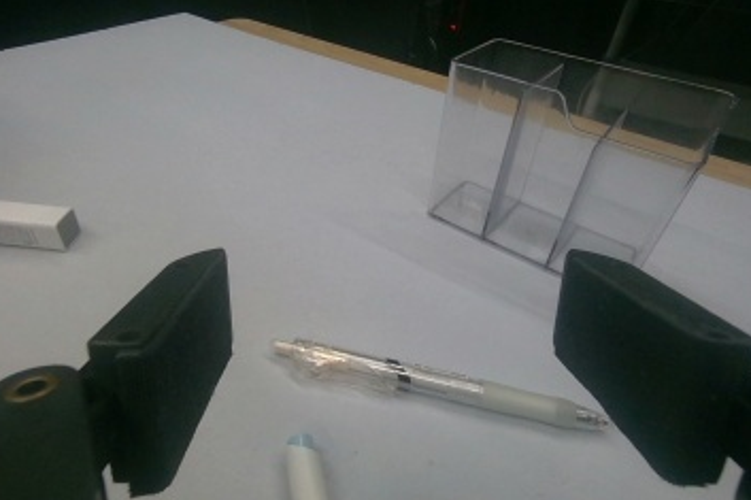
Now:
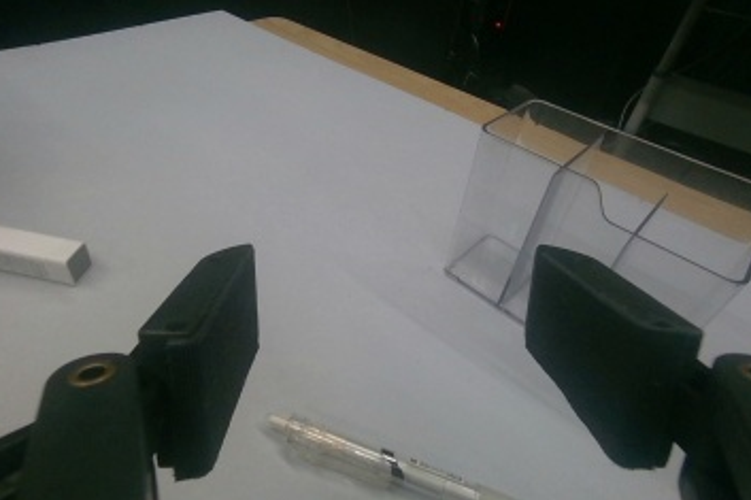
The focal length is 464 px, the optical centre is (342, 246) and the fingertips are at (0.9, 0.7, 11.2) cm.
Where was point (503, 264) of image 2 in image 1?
[482, 204]
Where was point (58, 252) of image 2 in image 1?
[46, 218]
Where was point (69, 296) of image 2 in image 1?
[60, 261]
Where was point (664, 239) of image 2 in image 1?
[629, 139]
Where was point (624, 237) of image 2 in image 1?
[590, 143]
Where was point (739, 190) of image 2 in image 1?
[687, 97]
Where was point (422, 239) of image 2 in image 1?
[402, 191]
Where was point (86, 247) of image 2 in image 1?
[74, 214]
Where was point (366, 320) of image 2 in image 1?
[358, 258]
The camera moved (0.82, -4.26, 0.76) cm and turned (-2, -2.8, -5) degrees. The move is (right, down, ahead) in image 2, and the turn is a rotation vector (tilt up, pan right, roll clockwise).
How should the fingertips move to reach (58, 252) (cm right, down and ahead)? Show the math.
Match in image 1: (46, 218)
Lens distortion: small
With the camera's turn undone = (46, 218) rotated by (2, 2.8, 5) degrees = (80, 179)
Shift in y = 179 − 252 = -73 px
Pixels from centre = 179 − 246 = -67 px
Depth = (focal length × move down − pixels from centre × move ahead) / shift = (464 × (-4.26) − (-67) × 0.76) / (-73) = (-1976.64 − (-50.92)) / (-73) = -1925.72 / (-73) = 26.4 cm
Right of the camera = (x − centre x) × depth / focal length = (58 − 342) × 26.4 / 464 = -16.2 cm
Down from the camera = (y − centre y) × depth / focal length = (252 − 246) × 26.4 / 464 = 0.3 cm
Offset = (right, down, depth) − fingertips = (-16.2, 0.3, 26.4) − (0.9, 0.7, 11.2) = (-17.1, -0.4, 15.2) cm
Between the fingers? no
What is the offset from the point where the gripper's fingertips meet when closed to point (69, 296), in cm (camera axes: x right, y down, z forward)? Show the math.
Match in image 1: (60, 261)
Lens distortion: small
With the camera's turn undone = (60, 261) rotated by (2, 2.8, 5) degrees = (91, 222)
Shift in y = 222 − 296 = -74 px
Pixels from centre = 222 − 246 = -24 px
Depth = (focal length × move down − pixels from centre × move ahead) / shift = (464 × (-4.26) − (-24) × 0.76) / (-74) = (-1976.64 − (-18.24)) / (-74) = -1958.4 / (-74) = 26.5 cm
Right of the camera = (x − centre x) × depth / focal length = (69 − 342) × 26.5 / 464 = -15.6 cm
Down from the camera = (y − centre y) × depth / focal length = (296 − 246) × 26.5 / 464 = 2.9 cm
Offset = (right, down, depth) − fingertips = (-15.6, 2.9, 26.5) − (0.9, 0.7, 11.2) = (-16.5, 2.2, 15.3) cm
Between the fingers? no
